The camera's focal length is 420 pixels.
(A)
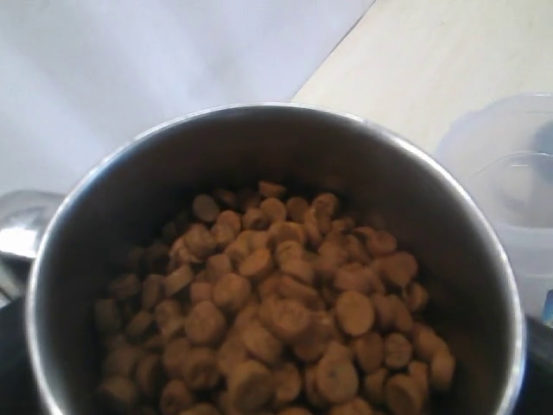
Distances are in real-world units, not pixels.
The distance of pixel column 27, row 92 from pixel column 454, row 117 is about forty centimetres.
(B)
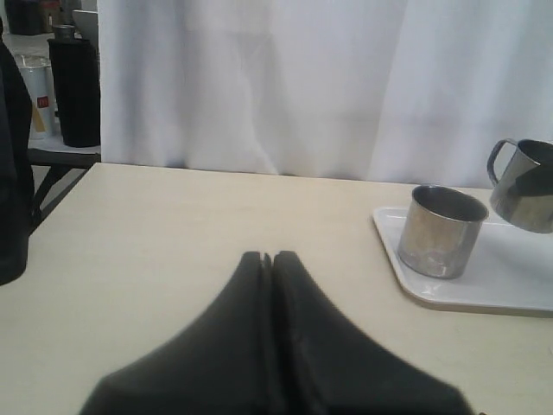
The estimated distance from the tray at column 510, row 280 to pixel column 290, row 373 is fifty centimetres.
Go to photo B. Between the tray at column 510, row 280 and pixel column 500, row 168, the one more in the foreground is the tray at column 510, row 280.
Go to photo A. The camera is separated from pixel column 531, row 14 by fifty centimetres.
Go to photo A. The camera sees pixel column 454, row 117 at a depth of forty-five centimetres.
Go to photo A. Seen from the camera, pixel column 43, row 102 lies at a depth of thirty-six centimetres.
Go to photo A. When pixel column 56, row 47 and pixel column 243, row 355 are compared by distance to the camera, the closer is pixel column 243, row 355.
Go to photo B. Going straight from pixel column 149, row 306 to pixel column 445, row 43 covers fifty-two centimetres.
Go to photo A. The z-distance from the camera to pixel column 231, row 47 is fifty centimetres.
